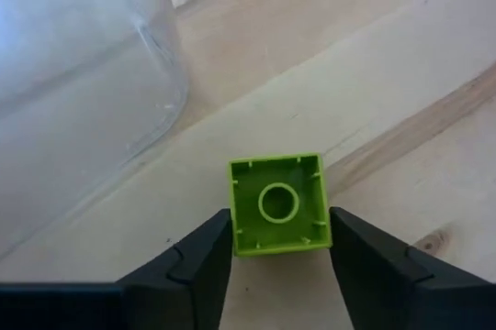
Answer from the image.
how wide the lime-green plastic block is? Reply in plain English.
The width of the lime-green plastic block is 3.2 cm.
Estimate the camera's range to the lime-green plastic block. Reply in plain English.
Along the camera's viewing axis, the lime-green plastic block is 10.3 cm out.
